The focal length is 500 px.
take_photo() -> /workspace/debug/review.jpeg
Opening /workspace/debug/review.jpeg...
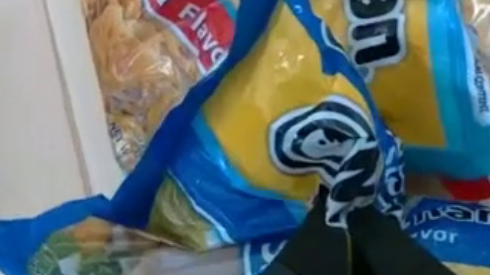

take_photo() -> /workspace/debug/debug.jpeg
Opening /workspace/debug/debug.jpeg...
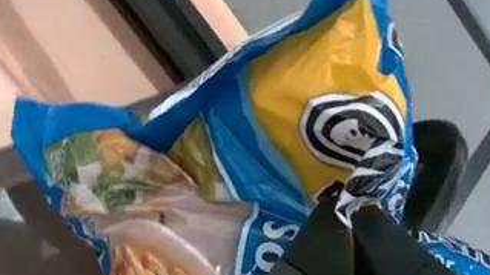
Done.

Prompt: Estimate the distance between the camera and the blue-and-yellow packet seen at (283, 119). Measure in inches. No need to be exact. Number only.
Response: 5

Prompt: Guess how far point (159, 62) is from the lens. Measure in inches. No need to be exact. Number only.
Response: 8

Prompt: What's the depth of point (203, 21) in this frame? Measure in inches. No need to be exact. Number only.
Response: 8

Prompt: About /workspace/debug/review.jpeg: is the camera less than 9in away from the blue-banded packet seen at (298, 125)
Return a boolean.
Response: true

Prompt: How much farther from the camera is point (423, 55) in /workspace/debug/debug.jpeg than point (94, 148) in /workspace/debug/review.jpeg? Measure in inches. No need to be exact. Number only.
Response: 48

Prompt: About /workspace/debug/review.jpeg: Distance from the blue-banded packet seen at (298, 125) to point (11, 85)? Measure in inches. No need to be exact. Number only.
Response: 6

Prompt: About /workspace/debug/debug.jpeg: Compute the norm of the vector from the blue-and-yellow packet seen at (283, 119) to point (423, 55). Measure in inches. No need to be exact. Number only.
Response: 56

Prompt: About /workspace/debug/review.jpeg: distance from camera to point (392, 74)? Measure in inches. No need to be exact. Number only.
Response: 4

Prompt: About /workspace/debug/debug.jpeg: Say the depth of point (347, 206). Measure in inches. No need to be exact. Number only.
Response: 4

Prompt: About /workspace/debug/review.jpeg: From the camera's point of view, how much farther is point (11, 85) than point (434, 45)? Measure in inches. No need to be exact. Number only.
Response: 4

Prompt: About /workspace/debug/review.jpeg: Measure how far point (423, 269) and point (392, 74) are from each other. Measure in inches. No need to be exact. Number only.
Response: 2

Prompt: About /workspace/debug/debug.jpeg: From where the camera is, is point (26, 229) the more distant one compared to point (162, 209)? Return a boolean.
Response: true

